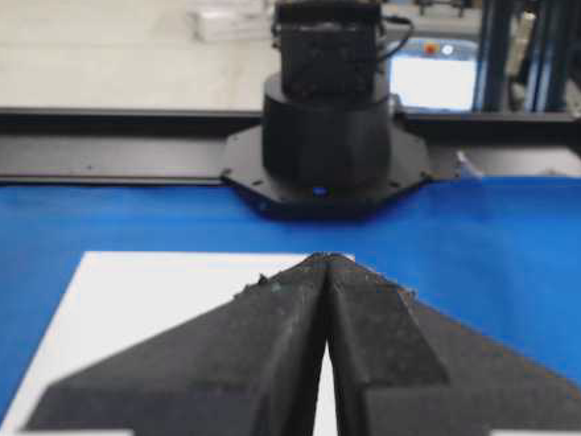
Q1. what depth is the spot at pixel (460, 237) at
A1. 26.1 in

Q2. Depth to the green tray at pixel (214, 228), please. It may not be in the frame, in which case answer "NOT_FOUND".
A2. NOT_FOUND

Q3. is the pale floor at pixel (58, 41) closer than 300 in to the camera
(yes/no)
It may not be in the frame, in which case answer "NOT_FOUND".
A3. Yes

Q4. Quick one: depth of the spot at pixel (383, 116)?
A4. 27.9 in

